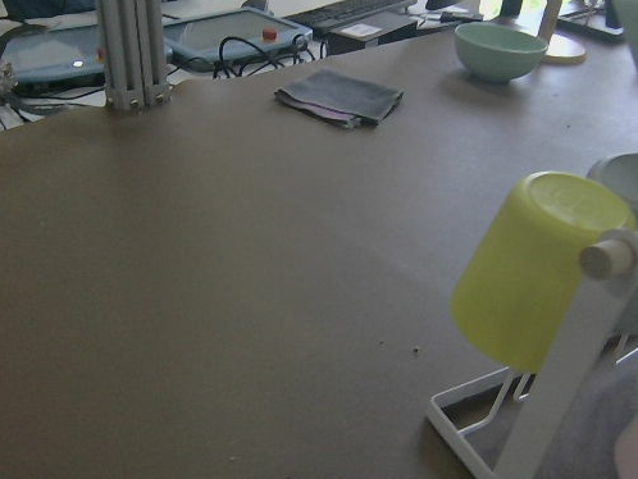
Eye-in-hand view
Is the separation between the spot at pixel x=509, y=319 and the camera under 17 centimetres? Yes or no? No.
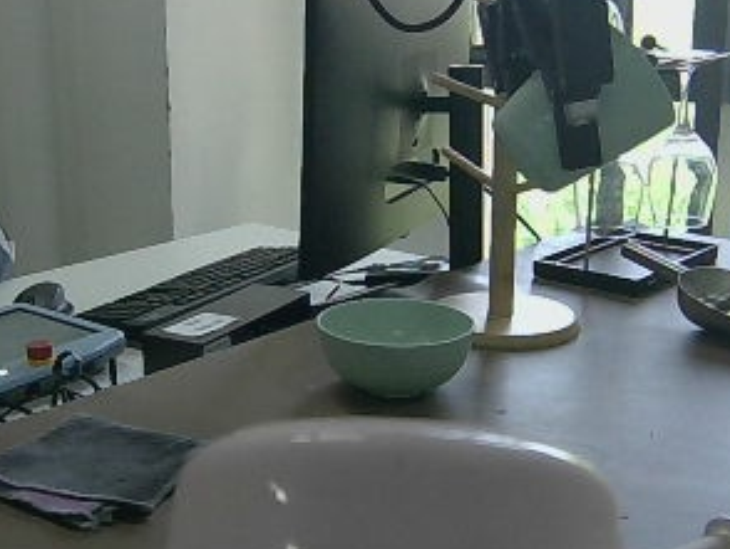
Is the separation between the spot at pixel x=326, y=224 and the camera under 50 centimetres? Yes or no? No.
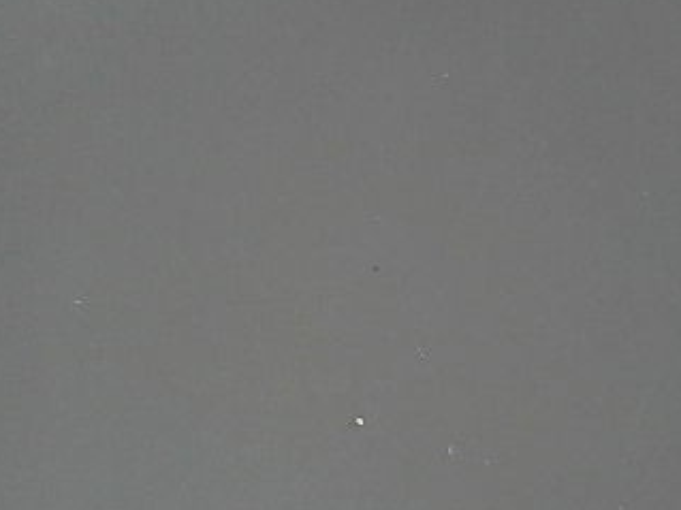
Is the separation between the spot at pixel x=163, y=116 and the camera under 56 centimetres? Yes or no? Yes.
